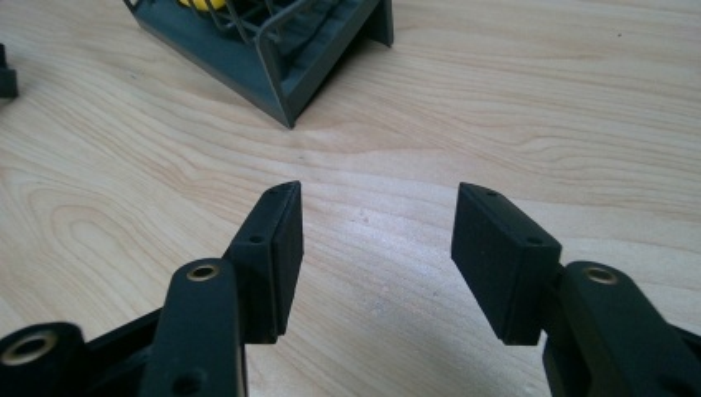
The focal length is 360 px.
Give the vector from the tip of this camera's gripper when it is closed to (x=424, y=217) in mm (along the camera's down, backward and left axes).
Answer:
(2, -52, -25)

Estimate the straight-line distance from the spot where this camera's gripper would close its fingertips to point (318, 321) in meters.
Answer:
0.06

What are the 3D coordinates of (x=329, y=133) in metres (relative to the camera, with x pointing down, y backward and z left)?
(-0.037, -0.205, 0.011)

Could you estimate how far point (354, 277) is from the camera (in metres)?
0.15

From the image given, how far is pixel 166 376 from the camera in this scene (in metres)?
0.05

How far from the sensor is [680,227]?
0.14m

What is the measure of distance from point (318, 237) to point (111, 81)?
23.6 centimetres

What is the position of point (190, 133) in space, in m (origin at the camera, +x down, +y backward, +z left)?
(-0.041, -0.229, 0.101)

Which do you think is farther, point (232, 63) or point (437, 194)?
point (232, 63)

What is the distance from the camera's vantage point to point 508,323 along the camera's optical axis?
0.254ft

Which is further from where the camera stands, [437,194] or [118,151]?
[118,151]

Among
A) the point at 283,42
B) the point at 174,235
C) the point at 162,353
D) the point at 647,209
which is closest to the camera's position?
the point at 162,353

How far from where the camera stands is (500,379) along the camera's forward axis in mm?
125

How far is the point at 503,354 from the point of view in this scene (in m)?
0.13

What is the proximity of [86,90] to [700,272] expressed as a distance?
1.271ft

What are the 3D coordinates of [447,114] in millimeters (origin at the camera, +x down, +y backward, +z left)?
(-46, -197, -53)

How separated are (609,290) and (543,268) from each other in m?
0.01

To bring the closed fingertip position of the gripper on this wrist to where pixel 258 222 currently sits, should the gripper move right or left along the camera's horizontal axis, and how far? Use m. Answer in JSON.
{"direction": "left", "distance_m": 0.029}

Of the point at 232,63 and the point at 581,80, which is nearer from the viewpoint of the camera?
the point at 581,80

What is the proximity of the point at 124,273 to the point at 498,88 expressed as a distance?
0.22m

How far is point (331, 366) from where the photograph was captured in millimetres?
137

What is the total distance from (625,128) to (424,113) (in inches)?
3.81

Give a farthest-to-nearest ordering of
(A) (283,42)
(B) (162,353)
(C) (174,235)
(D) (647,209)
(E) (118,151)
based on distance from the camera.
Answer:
(E) (118,151) → (A) (283,42) → (C) (174,235) → (D) (647,209) → (B) (162,353)

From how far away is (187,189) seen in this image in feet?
0.66

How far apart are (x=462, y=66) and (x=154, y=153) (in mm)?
197

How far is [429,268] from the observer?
5.95 inches

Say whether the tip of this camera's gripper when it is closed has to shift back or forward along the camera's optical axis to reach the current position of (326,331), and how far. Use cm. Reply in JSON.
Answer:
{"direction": "forward", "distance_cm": 3.2}
